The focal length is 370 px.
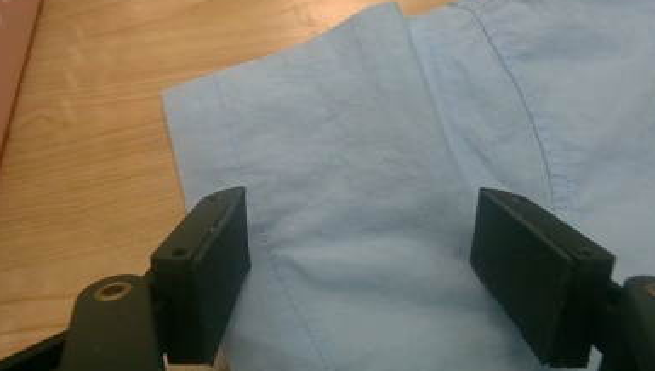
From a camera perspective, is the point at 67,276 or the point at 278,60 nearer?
the point at 67,276

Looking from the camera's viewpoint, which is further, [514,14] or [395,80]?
[514,14]

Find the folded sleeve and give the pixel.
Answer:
(342, 184)

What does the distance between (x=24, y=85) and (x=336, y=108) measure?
12.4 cm

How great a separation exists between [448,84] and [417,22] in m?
0.036

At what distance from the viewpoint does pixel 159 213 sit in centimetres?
11.5

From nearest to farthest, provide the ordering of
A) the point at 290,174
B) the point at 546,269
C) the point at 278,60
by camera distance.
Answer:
the point at 546,269 < the point at 290,174 < the point at 278,60

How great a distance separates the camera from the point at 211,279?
2.78 inches

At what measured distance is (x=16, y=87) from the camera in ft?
0.459

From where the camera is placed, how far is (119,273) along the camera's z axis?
10.5cm

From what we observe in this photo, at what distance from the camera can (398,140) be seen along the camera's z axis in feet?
0.355

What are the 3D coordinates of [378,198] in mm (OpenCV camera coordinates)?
(14, 3, 99)

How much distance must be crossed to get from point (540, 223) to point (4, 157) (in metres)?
0.164

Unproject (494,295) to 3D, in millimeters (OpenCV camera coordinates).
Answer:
(39, 25, 84)

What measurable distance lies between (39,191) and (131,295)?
0.085 metres

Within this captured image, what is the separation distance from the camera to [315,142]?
0.112 meters

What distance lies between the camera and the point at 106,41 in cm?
15.7

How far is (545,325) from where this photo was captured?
6.9 centimetres
